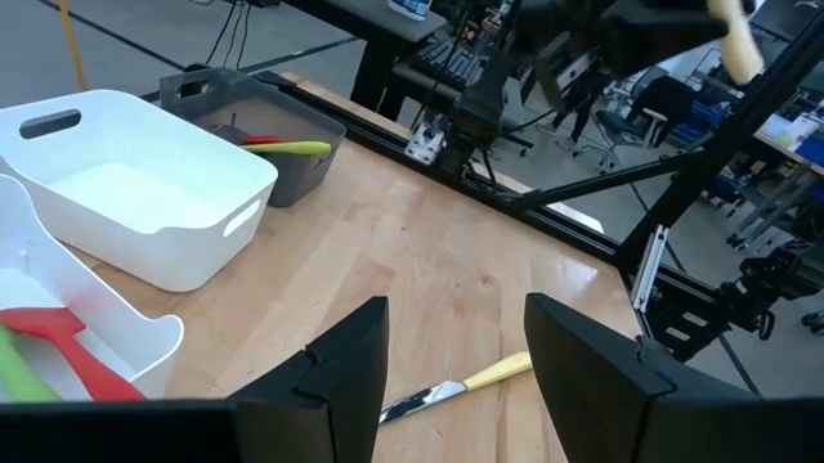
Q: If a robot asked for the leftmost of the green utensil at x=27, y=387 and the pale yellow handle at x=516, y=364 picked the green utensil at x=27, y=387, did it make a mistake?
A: no
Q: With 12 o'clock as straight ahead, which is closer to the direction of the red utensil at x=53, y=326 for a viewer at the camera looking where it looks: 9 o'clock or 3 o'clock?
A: 9 o'clock
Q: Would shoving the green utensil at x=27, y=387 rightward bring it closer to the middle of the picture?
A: yes
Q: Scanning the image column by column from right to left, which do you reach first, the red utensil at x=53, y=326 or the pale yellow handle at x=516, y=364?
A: the pale yellow handle
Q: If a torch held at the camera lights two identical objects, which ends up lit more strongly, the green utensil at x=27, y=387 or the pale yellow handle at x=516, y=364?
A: the green utensil
